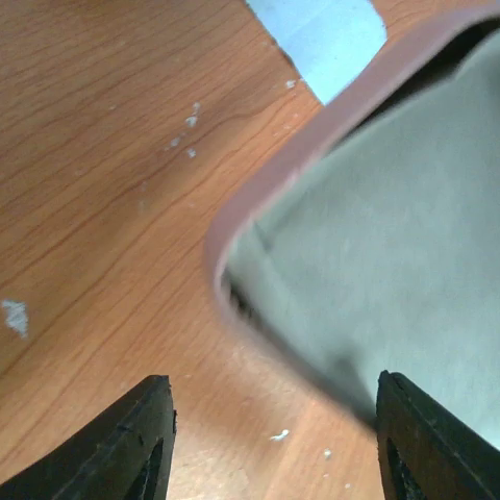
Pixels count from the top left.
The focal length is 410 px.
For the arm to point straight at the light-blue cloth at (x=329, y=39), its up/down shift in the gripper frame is 0.088 meters up.
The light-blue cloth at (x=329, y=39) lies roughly 0.267 meters from the fingertips.
